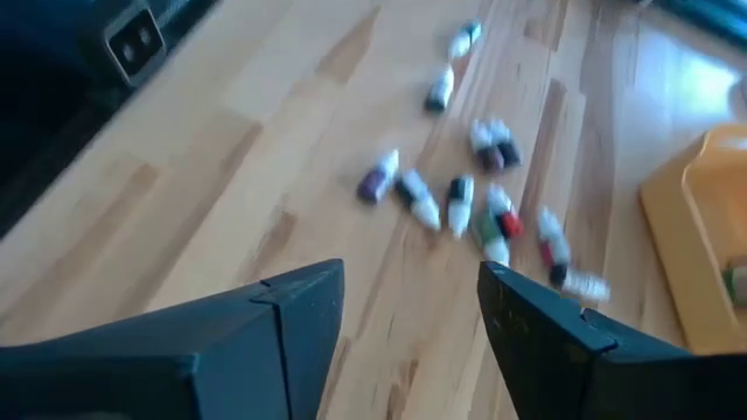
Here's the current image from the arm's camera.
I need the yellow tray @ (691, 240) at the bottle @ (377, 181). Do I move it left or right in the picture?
left
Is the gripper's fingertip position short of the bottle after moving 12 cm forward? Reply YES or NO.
YES
